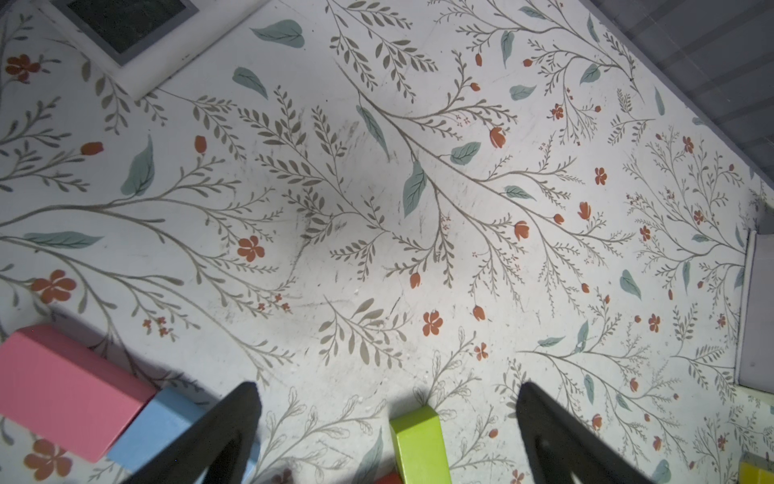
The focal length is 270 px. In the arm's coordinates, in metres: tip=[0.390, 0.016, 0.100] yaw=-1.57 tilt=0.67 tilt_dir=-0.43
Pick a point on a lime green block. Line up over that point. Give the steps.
Lime green block: at (417, 437)
Spot straight below the gripper: (346, 344)
Offset right in the image ≈ 0.043 m
Offset up in the image ≈ -0.053 m
Image right, in the arm's axes = (cos(yaw), sin(yaw)) = (cos(-1.57), sin(-1.57)) = (0.001, -1.000)
Image up, in the arm's axes = (-sin(yaw), cos(yaw)) = (1.000, 0.001)
Move = offset right * image right + offset up * image up = 0.043 * (0.001, -1.000) + (-0.053) * (1.000, 0.001) = (-0.053, -0.043) m
New position = tip + move = (0.390, 0.016) + (-0.053, -0.043) = (0.337, -0.027) m
Length of the move = sqrt((-0.053)^2 + (-0.043)^2) = 0.068 m
Already lined up (within 0.02 m)? 0.068 >= 0.02, so no
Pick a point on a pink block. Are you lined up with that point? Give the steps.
Pink block: at (68, 394)
Spot straight below the gripper: (346, 344)
Offset right in the image ≈ -0.127 m
Offset up in the image ≈ -0.009 m
Image right, in the arm's axes = (cos(yaw), sin(yaw)) = (cos(-1.57), sin(-1.57)) = (0.001, -1.000)
Image up, in the arm's axes = (-sin(yaw), cos(yaw)) = (1.000, 0.001)
Move = offset right * image right + offset up * image up = -0.127 * (0.001, -1.000) + (-0.009) * (1.000, 0.001) = (-0.009, 0.127) m
New position = tip + move = (0.390, 0.016) + (-0.009, 0.127) = (0.381, 0.143) m
Length of the move = sqrt((-0.009)^2 + 0.127^2) = 0.127 m
Lined up (within 0.02 m)? 0.127 >= 0.02, so no
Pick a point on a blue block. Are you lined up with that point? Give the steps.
Blue block: at (170, 412)
Spot straight below the gripper: (346, 344)
Offset right in the image ≈ -0.088 m
Offset up in the image ≈ -0.021 m
Image right, in the arm's axes = (cos(yaw), sin(yaw)) = (cos(-1.57), sin(-1.57)) = (0.001, -1.000)
Image up, in the arm's axes = (-sin(yaw), cos(yaw)) = (1.000, 0.001)
Move = offset right * image right + offset up * image up = -0.088 * (0.001, -1.000) + (-0.021) * (1.000, 0.001) = (-0.021, 0.088) m
New position = tip + move = (0.390, 0.016) + (-0.021, 0.088) = (0.369, 0.104) m
Length of the move = sqrt((-0.021)^2 + 0.088^2) = 0.090 m
Lined up (within 0.02 m)? 0.090 >= 0.02, so no
